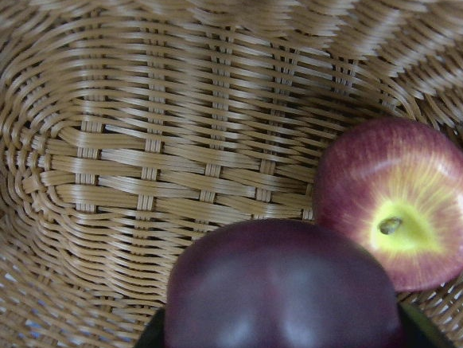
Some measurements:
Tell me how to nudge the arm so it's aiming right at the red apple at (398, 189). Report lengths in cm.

4.7 cm to the right and 5.5 cm up

